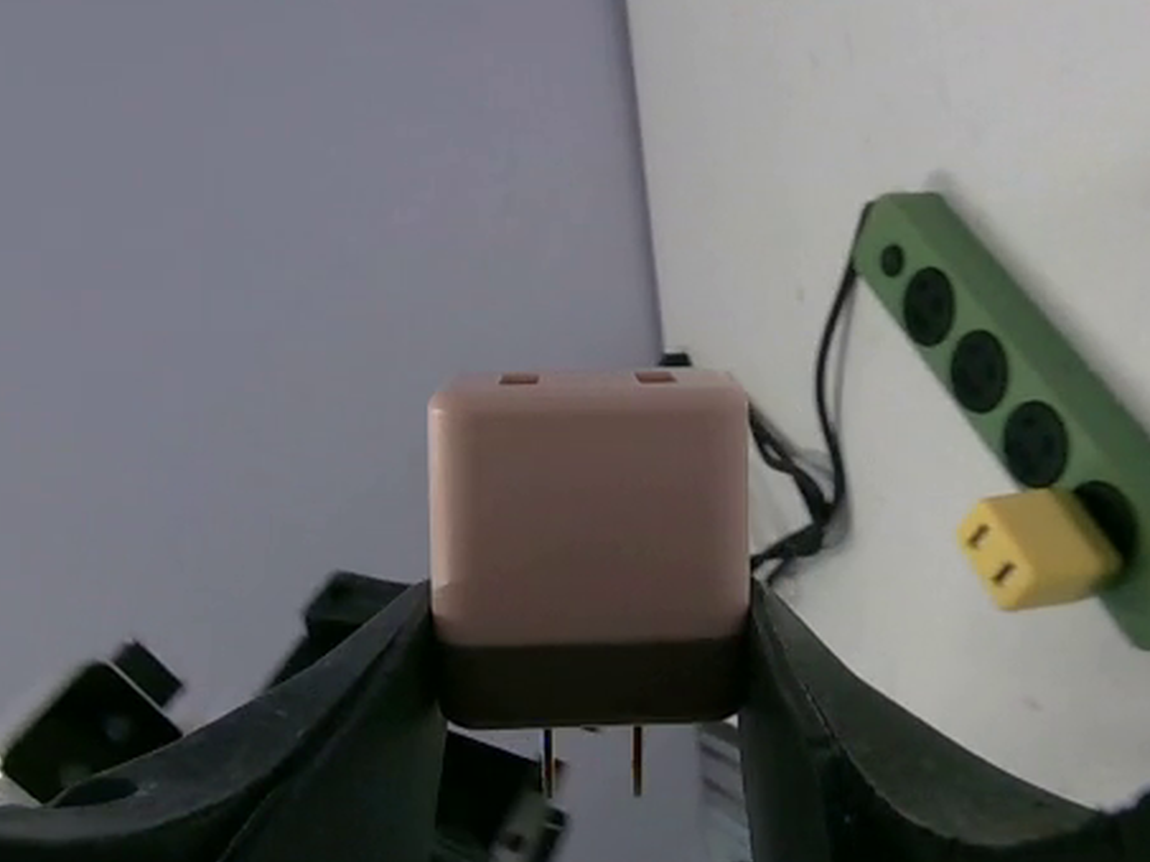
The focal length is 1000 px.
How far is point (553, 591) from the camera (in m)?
0.126
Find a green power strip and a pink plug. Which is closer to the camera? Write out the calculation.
Green power strip: at (1059, 431), depth ≈ 39.7 cm
Pink plug: at (588, 532), depth ≈ 12.5 cm
Depths: 12.5 < 39.7
Closer to the camera: pink plug
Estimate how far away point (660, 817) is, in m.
0.836
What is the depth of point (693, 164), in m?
0.744
